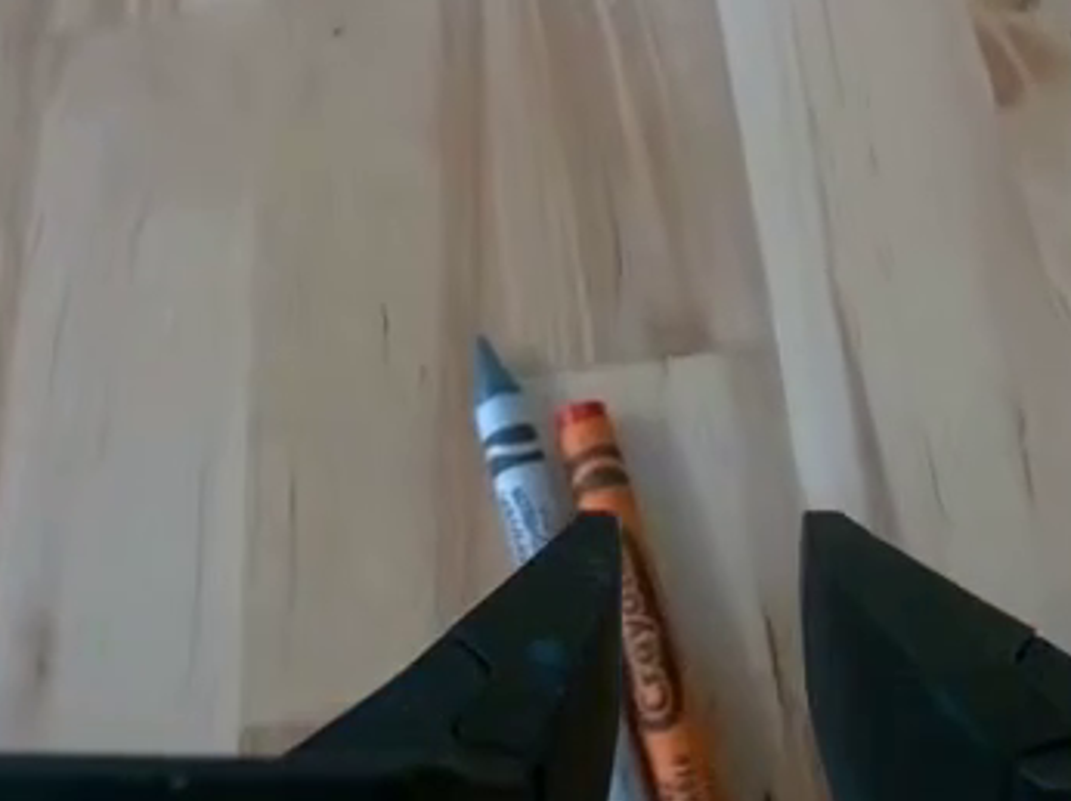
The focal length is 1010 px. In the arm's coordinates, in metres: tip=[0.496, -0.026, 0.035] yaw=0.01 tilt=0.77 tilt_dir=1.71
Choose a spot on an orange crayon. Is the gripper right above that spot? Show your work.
Orange crayon: pixel (645, 660)
Where the gripper would land: (734, 630)
Offset right in the image ~ -0.012 m
Offset up in the image ~ -0.006 m
Image right, in the arm's axes = (cos(yaw), sin(yaw)) = (cos(0.01), sin(0.01)) = (1.000, 0.010)
Image up, in the arm's axes = (-sin(yaw), cos(yaw)) = (-0.010, 1.000)
Move = offset right * image right + offset up * image up = -0.012 * (1.000, 0.010) + (-0.006) * (-0.010, 1.000) = (-0.012, -0.006) m
New position = tip + move = (0.496, -0.026) + (-0.012, -0.006) = (0.484, -0.032) m
Length of the move = sqrt((-0.012)**2 + (-0.006)**2) = 0.013 m
Lined up (within 0.02 m)? 0.013 < 0.02, so yes
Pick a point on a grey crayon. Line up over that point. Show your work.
Grey crayon: pixel (515, 456)
Where the gripper would land: (734, 630)
Offset right in the image ~ -0.032 m
Offset up in the image ~ 0.025 m
Image right, in the arm's axes = (cos(yaw), sin(yaw)) = (cos(0.01), sin(0.01)) = (1.000, 0.010)
Image up, in the arm's axes = (-sin(yaw), cos(yaw)) = (-0.010, 1.000)
Move = offset right * image right + offset up * image up = -0.032 * (1.000, 0.010) + 0.025 * (-0.010, 1.000) = (-0.032, 0.025) m
New position = tip + move = (0.496, -0.026) + (-0.032, 0.025) = (0.464, -0.001) m
Length of the move = sqrt((-0.032)**2 + 0.025**2) = 0.041 m
Lined up to begin with (within 0.02 m)? 0.041 >= 0.02, so no
